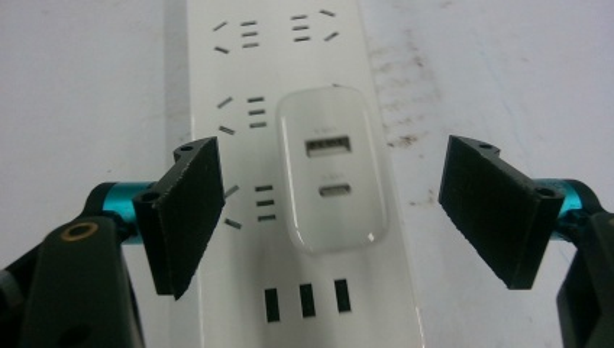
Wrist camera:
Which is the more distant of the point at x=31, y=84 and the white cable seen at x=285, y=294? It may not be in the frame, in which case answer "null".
null
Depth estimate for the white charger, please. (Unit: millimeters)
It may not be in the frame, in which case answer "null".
about 136 mm
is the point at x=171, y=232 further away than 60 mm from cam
yes
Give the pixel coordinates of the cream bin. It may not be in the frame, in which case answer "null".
null
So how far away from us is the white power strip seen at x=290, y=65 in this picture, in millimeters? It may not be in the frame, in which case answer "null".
about 149 mm
